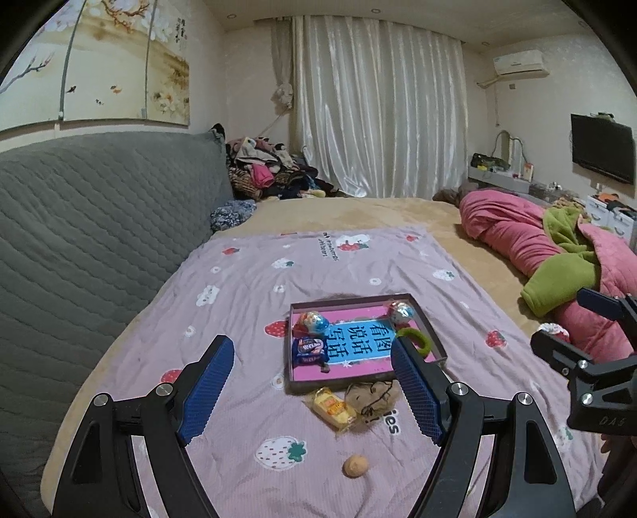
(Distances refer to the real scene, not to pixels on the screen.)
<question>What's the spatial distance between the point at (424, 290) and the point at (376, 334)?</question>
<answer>22.9 cm</answer>
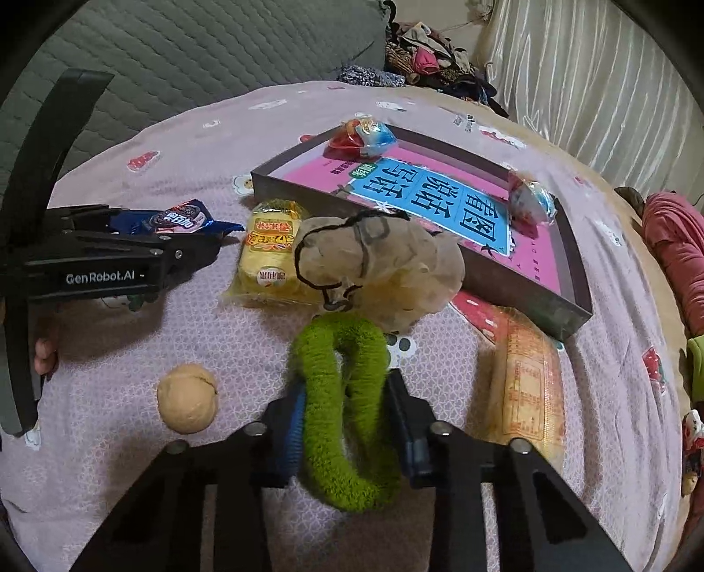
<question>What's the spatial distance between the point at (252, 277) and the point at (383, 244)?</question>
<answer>7.8 cm</answer>
